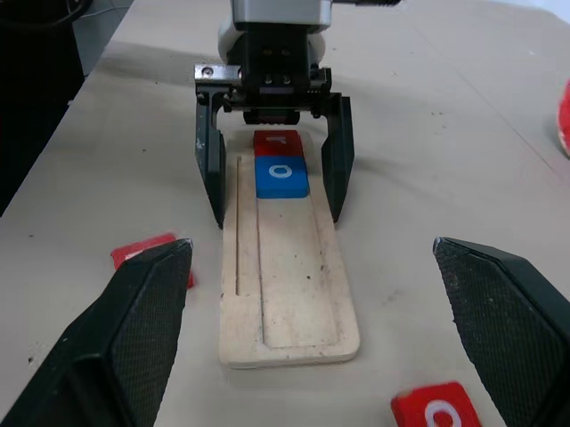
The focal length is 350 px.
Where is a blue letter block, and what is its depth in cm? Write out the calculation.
Position in the image: (280, 173)
Edge pixels: (256, 177), (306, 177)
Span in pixels = 306 - 256 = 50 px
Physical span ≈ 3.1 cm
Depth = focal length × physical span / span in pixels = 350 × 3.1 / 50 = 21.7 cm
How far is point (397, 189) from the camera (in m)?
0.23
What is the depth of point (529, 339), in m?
0.06
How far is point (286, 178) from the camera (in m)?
0.21
